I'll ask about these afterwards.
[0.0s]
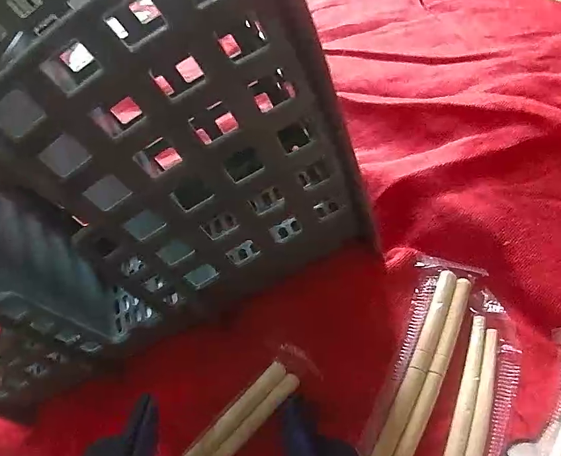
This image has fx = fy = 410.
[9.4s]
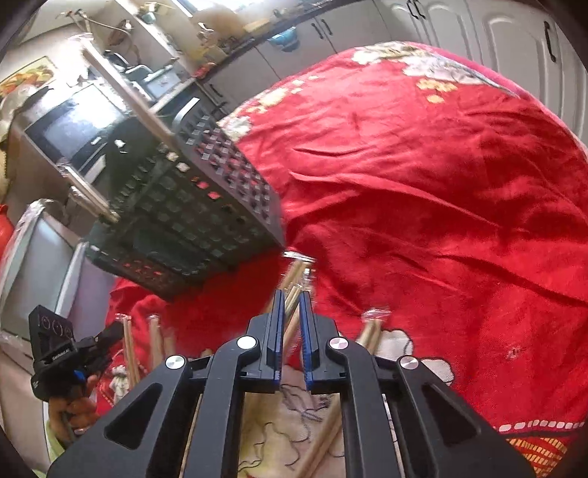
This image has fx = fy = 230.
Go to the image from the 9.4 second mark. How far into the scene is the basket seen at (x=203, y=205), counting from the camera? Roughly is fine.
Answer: About 14 centimetres.
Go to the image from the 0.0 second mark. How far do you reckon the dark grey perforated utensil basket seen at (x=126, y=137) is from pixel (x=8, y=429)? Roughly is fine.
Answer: That's roughly 15 centimetres.
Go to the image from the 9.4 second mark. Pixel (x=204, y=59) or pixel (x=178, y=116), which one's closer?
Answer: It's pixel (x=178, y=116).
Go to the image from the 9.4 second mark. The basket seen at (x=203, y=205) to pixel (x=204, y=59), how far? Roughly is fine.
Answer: They're about 196 centimetres apart.
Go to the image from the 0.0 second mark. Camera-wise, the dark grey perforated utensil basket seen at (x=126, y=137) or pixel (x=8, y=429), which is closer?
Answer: That's the dark grey perforated utensil basket seen at (x=126, y=137).
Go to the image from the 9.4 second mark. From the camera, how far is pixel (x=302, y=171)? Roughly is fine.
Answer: Roughly 21 centimetres from the viewpoint.
